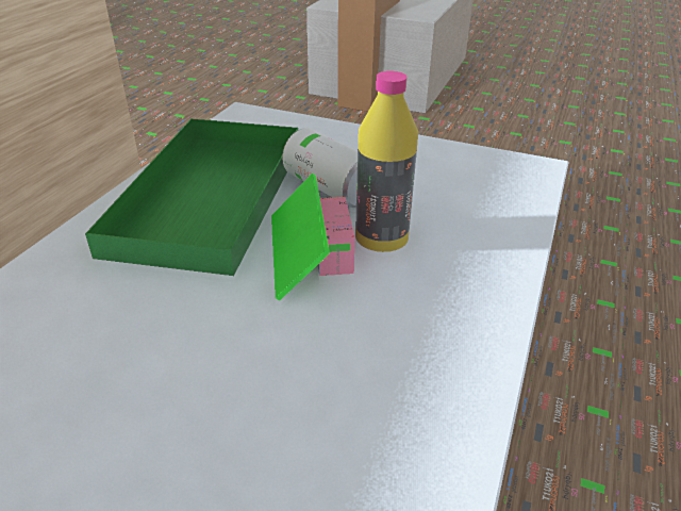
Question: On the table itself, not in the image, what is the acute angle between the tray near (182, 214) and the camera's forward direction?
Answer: 10°

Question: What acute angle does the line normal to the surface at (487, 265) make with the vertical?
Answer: 0°

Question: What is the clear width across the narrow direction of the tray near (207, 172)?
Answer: 0.16 meters

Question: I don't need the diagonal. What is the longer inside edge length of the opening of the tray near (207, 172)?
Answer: 0.30 meters

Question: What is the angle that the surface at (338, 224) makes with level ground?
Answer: 0°

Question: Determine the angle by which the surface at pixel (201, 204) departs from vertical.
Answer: 90°

